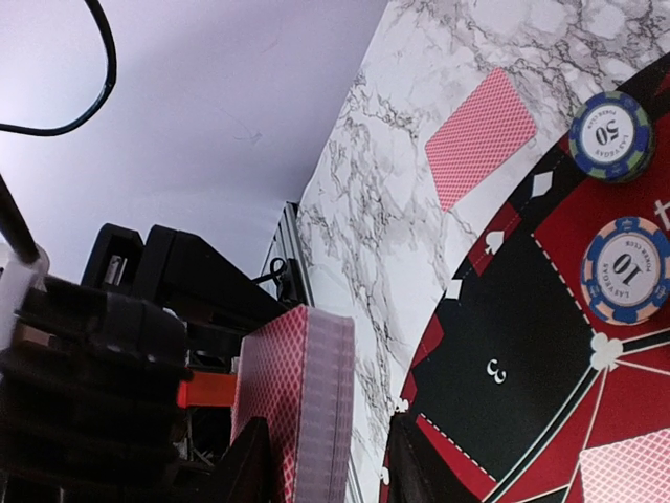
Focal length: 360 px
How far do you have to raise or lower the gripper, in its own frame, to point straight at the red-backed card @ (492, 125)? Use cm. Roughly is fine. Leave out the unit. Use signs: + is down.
-7

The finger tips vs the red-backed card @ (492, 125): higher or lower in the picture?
lower

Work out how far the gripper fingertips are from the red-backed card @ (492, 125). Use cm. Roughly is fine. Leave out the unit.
19

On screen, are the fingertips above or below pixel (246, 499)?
above

